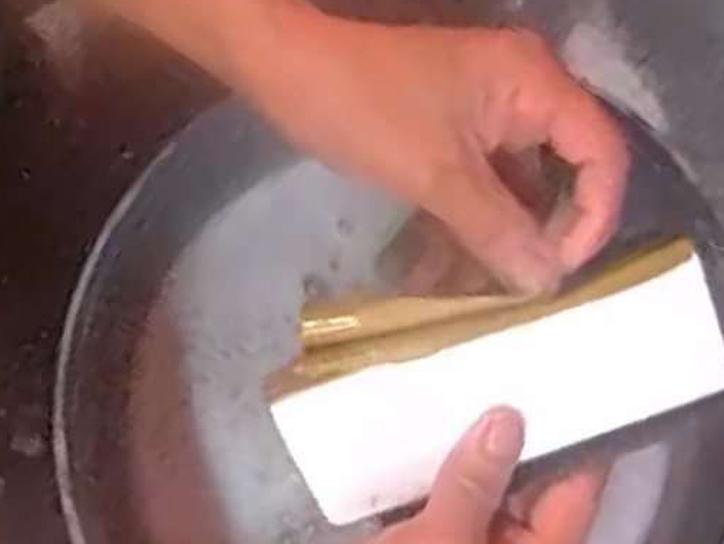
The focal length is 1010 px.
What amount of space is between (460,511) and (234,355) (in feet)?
0.614

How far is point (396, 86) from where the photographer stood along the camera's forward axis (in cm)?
34.3

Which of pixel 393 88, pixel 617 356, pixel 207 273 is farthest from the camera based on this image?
pixel 207 273

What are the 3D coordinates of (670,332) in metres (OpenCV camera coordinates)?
(0.114, 0.022, 0.375)

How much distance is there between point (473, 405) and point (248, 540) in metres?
0.150

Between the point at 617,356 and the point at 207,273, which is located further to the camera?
the point at 207,273

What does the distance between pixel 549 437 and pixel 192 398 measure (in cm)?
19.4

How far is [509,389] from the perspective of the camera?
392mm

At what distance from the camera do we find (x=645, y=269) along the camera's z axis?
13.94 inches

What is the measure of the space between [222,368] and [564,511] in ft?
0.660

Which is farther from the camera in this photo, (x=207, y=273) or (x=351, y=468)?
(x=207, y=273)

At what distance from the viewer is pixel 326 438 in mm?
384

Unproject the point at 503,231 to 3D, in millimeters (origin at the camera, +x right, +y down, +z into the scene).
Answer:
(50, -14, 354)

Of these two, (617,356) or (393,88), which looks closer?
(393,88)

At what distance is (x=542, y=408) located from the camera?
38.9 centimetres

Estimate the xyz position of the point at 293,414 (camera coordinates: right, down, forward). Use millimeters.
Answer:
(-26, 53, 376)

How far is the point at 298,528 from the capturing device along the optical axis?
0.485 m

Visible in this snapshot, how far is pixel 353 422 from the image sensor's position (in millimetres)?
387

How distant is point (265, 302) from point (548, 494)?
0.642 ft

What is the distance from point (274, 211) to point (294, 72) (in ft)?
0.621

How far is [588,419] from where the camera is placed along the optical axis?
39.0 centimetres

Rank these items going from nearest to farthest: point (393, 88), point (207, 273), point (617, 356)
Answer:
point (393, 88), point (617, 356), point (207, 273)

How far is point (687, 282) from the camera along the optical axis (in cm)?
36.6
